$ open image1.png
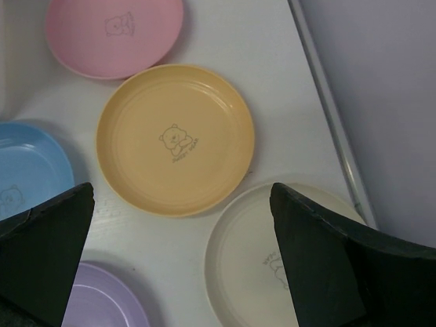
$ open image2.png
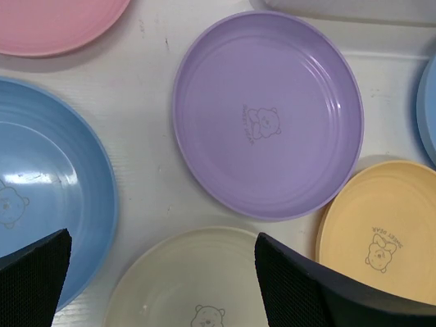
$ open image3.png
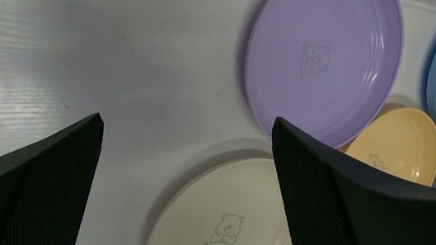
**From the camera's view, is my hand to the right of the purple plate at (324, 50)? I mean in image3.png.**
No.

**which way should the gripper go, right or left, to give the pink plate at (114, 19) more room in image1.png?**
Right.

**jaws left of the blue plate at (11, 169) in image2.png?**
No.

